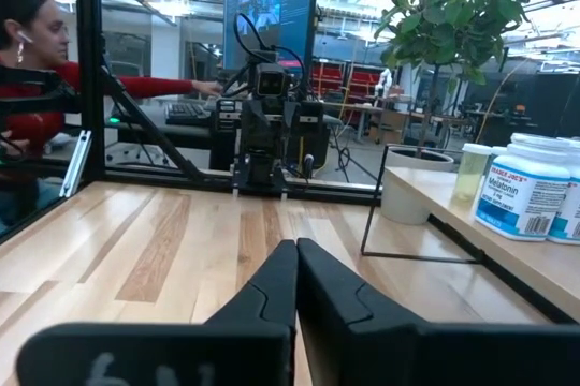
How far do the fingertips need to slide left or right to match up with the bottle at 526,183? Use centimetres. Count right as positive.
20.8
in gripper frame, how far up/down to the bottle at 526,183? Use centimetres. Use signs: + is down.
3.6
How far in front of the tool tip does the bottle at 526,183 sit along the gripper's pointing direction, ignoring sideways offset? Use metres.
0.176
